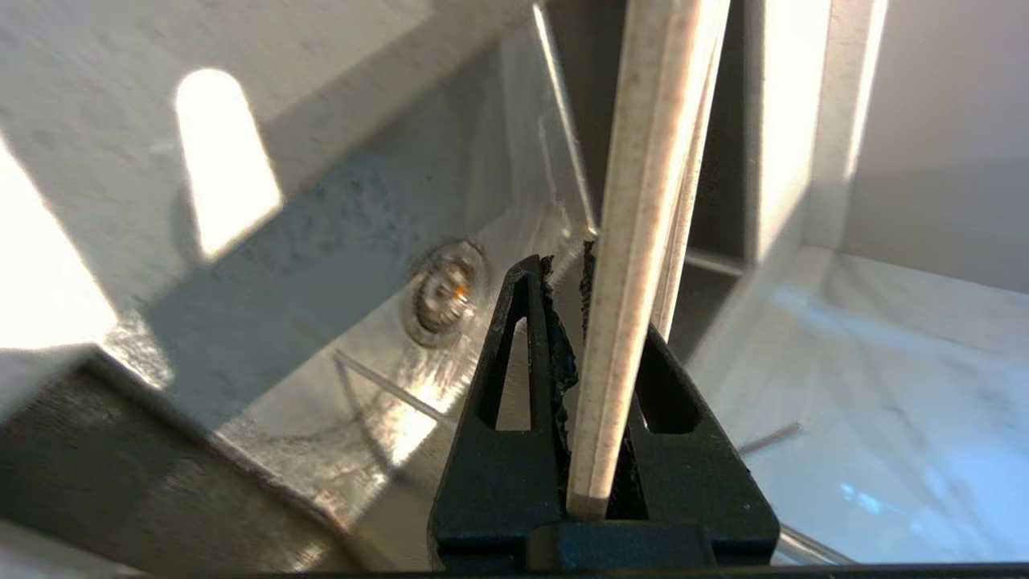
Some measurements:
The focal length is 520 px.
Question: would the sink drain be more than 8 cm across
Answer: Yes.

